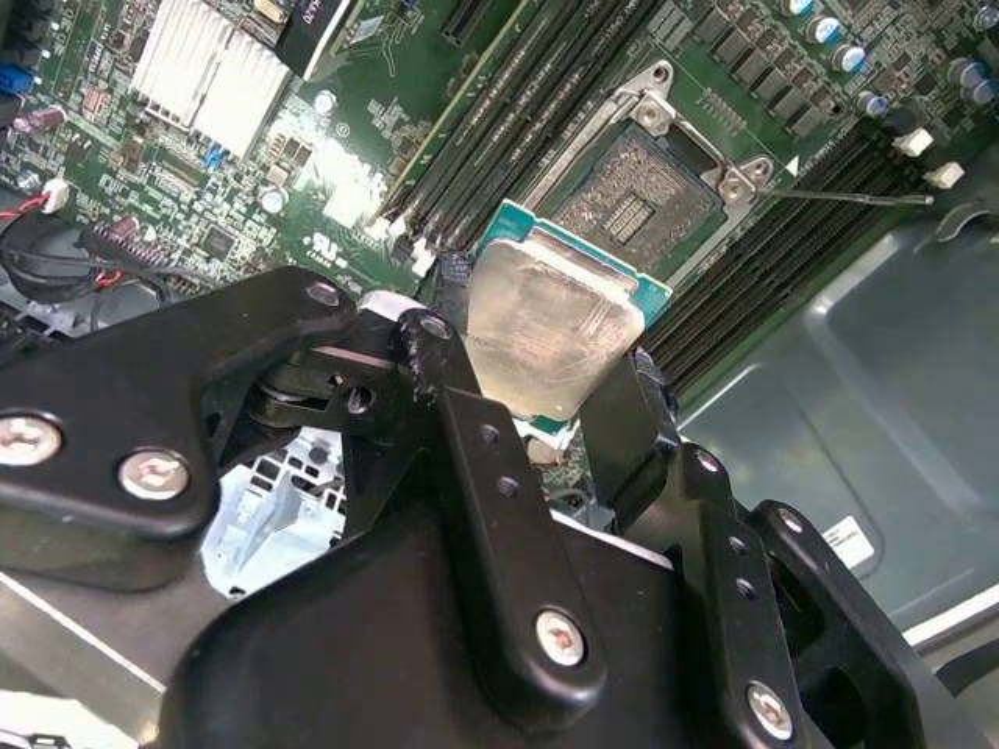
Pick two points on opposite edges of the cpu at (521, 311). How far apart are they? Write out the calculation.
Real size ≈ 4.0 cm
Edges: (469, 281), (612, 363)
Size in pixels = sqrt((612 - 469)^2 + (363 - 281)^2) = 165 px
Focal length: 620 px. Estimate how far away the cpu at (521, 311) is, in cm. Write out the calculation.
Depth = focal length * real size / size in pixels = 620 * 4.0 / 165 = 15.0 cm
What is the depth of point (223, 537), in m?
0.274
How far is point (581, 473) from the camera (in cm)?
33.4
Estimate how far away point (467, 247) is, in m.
0.259
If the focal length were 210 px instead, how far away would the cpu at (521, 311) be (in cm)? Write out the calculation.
Depth = focal length * real size / size in pixels = 210 * 4.0 / 165 = 5.1 cm
